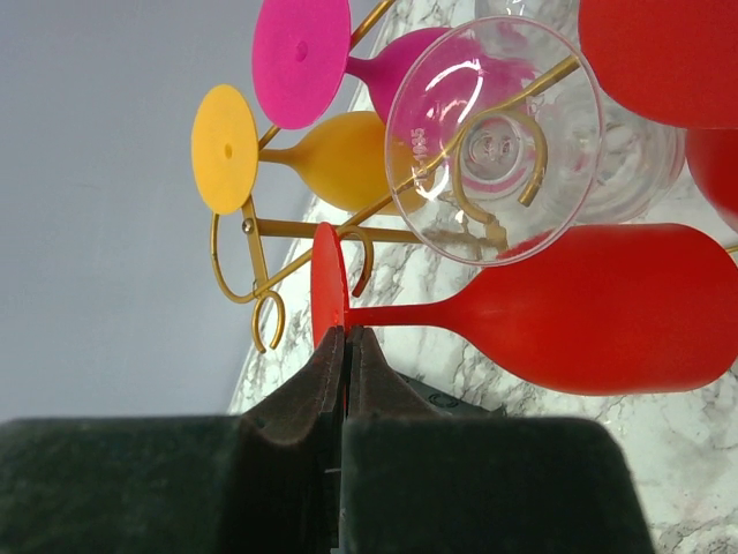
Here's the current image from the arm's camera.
Question: Now determine: the point at <180, 187> or the point at <29, 117>, which is farther from the camera?
Answer: The point at <180, 187> is deeper.

Question: depth check: the point at <326, 232> vs the point at <59, 519>, which is farther
Answer: The farther one is the point at <326, 232>.

Question: Tell me how far into the scene the point at <104, 225> sits, measured from the camera.
Answer: Approximately 582 mm.

Question: Q: distance between the point at <29, 117> and the point at <326, 232>?
Answer: I'd say 469 mm.

